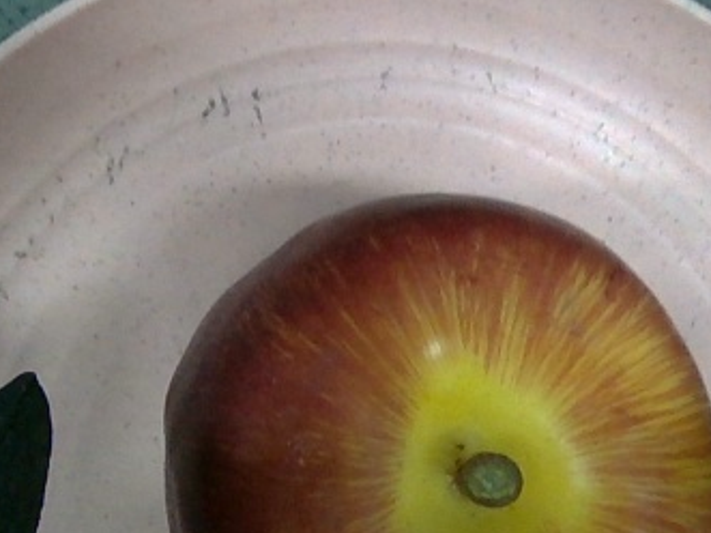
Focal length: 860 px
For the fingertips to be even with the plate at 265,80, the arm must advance 8cm.
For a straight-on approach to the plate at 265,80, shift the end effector 2cm to the left and 1cm up.
